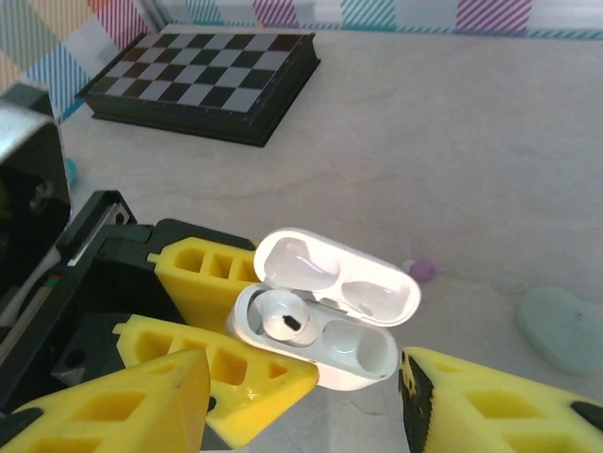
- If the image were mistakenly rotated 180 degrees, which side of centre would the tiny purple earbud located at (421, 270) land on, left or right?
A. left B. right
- A
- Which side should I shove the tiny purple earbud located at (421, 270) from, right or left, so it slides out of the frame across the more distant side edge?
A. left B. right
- B
